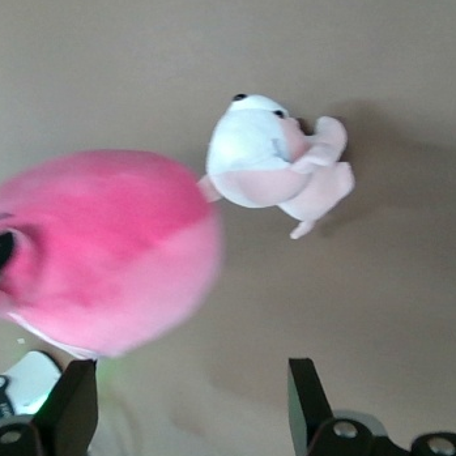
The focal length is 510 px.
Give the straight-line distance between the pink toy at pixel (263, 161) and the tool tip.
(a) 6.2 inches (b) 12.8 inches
(b) 12.8 inches
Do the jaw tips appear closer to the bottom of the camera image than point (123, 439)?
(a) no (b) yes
(a) no
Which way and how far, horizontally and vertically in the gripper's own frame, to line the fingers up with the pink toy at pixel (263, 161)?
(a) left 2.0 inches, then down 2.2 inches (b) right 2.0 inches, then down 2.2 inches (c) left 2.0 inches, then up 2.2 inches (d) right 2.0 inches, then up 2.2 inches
(d) right 2.0 inches, then up 2.2 inches
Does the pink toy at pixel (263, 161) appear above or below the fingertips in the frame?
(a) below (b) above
(b) above
